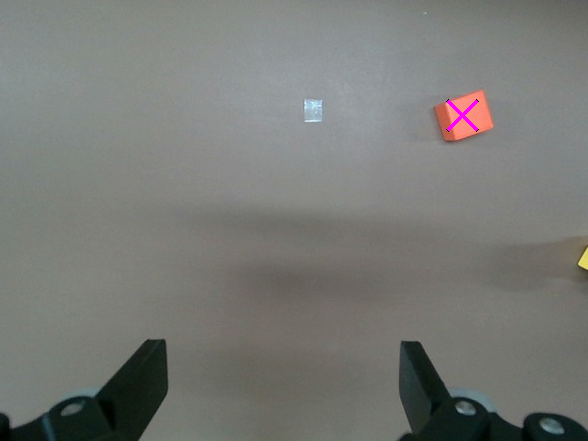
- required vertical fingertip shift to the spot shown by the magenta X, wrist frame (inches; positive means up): 5.4
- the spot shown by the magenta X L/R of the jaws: right
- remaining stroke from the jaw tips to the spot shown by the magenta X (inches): 13.1
